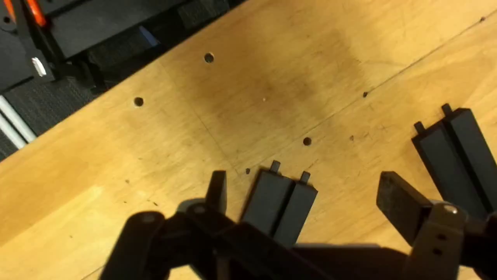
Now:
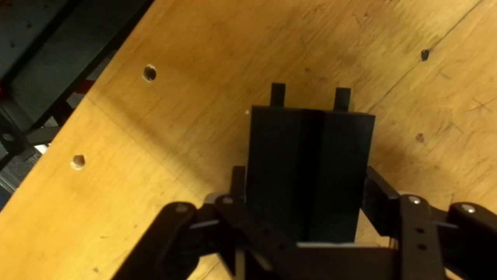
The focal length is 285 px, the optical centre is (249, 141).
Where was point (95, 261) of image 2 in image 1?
[128, 175]
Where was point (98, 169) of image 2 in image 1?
[152, 111]
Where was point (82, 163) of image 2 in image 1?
[140, 104]
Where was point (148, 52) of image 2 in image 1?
[212, 44]
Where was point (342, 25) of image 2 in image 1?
[329, 66]
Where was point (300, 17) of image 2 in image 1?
[309, 54]
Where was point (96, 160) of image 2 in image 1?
[152, 104]
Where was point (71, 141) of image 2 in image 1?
[137, 86]
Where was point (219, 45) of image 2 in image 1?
[258, 54]
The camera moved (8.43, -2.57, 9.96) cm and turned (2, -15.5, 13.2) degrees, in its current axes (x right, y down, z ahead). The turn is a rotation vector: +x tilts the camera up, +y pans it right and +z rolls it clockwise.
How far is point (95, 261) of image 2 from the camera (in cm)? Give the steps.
Match in image 1: (128, 175)
Lens distortion: small
Without the rotation = (128, 175) rotated by (-2, 15.5, -13.2) degrees = (221, 199)
Parallax in x = 221 - 95 = 126 px
Pixels from centre = 221 - 249 = -28 px
Depth = (focal length · move right - pixels from centre · move ahead) / parallax = (285 · 8.43 - (-28) · 9.96) / 126 = (2402.55 - (-278.88)) / 126 = 2681.43 / 126 = 21.3 cm
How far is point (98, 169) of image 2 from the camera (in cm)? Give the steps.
Match in image 1: (152, 111)
Lens distortion: small
Without the rotation = (152, 111) rotated by (-2, 15.5, -13.2) degrees = (229, 135)
Parallax in x = 229 - 98 = 131 px
Pixels from centre = 229 - 249 = -20 px
Depth = (focal length · move right - pixels from centre · move ahead) / parallax = (285 · 8.43 - (-20) · 9.96) / 131 = (2402.55 - (-199.2)) / 131 = 2601.75 / 131 = 19.9 cm
